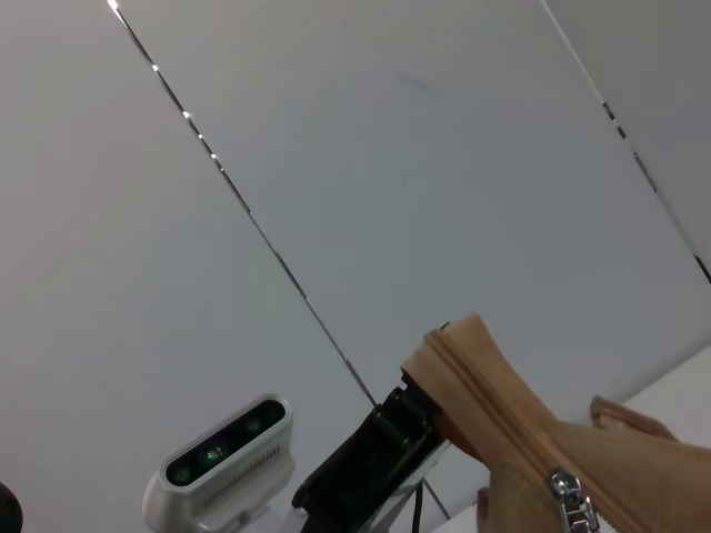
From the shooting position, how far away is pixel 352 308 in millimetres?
742

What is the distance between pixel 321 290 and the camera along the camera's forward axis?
0.736m

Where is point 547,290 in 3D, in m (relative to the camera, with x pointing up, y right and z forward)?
(-0.025, 0.209, 0.766)

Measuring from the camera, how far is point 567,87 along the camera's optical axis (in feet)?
2.480

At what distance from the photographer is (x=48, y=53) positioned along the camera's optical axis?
2.263ft

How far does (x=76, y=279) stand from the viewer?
706mm

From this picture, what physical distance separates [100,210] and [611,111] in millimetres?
567

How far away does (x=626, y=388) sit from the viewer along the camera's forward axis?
2.567 ft

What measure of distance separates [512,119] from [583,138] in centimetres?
8.5

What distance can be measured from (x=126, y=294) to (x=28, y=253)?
10.5 centimetres

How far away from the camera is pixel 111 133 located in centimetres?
70.2

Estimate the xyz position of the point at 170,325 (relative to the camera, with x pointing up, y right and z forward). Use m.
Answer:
(-0.062, -0.205, 0.720)

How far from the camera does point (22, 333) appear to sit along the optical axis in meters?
0.703

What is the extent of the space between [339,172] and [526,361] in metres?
0.300

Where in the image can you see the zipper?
[500, 416]
